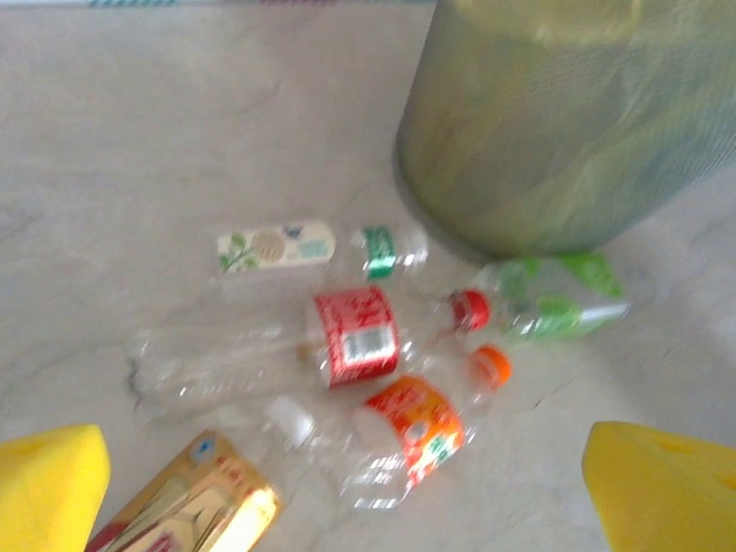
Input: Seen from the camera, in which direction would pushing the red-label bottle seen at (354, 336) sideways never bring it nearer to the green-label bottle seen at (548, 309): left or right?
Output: Left
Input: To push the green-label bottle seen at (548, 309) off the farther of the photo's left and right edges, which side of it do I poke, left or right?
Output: Right
